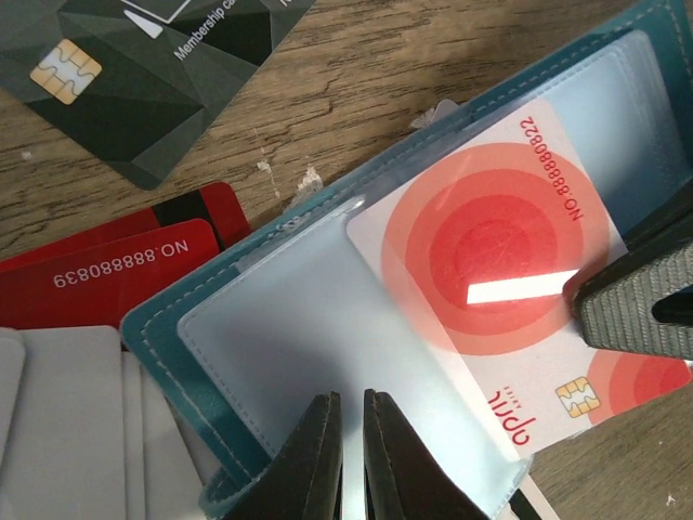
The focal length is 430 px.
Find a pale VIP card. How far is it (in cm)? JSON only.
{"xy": [480, 244], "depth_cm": 10.3}
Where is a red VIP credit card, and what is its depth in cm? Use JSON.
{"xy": [85, 287], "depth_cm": 8.8}
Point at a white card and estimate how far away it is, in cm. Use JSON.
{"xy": [63, 468], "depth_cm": 8.6}
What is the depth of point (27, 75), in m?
0.084
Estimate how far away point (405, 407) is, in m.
0.109
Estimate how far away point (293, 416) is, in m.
0.098
